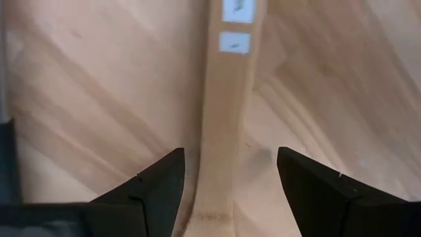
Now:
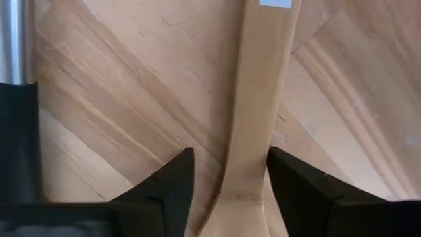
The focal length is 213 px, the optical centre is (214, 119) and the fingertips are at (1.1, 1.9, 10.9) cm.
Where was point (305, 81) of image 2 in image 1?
[269, 113]
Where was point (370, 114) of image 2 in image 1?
[327, 140]
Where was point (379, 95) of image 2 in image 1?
[335, 124]
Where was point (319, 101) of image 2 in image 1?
[283, 129]
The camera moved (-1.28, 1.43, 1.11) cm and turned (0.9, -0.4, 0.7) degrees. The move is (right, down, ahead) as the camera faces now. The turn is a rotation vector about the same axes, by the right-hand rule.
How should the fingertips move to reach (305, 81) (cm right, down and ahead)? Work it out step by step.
Match in image 1: (269, 113)
Lens distortion: small
Without the rotation = (269, 113) rotated by (-0.9, 0.4, -0.7) degrees = (271, 116)
Shift in y = 116 - 81 = 35 px
Pixels from centre = 116 - 119 = -3 px
Depth = (focal length * move down - pixels from centre * move ahead) / shift = (213 * 1.43 - (-3) * 1.11) / 35 = (304.59 - (-3.33)) / 35 = 307.92 / 35 = 8.8 cm
Right of the camera = (x - centre x) * depth / focal length = (305 - 214) * 8.8 / 213 = 3.8 cm
Down from the camera = (y - centre y) * depth / focal length = (81 - 119) * 8.8 / 213 = -1.6 cm
Offset = (right, down, depth) - fingertips = (3.8, -1.6, 8.8) - (1.1, 1.9, 10.9) = (2.7, -3.5, -2.1) cm
Would closing now pinch that exact spot? no
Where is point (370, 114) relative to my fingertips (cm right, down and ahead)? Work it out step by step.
Match in image 1: (327, 140)
Lens distortion: small
Without the rotation = (327, 140) rotated by (-0.9, 0.4, -0.7) degrees = (329, 142)
Shift in x = 329 - 370 = -41 px
Pixels from centre = 329 - 214 = 115 px
Depth = (focal length * move right - pixels from centre * move ahead) / shift = (213 * (-1.28) - 115 * 1.11) / (-41) = (-272.64 - 127.65) / (-41) = -400.29 / (-41) = 9.8 cm
Right of the camera = (x - centre x) * depth / focal length = (370 - 214) * 9.8 / 213 = 7.2 cm
Down from the camera = (y - centre y) * depth / focal length = (114 - 119) * 9.8 / 213 = -0.2 cm
Offset = (right, down, depth) - fingertips = (7.2, -0.2, 9.8) - (1.1, 1.9, 10.9) = (6.1, -2.1, -1.1) cm
Would closing now pinch that exact spot? no
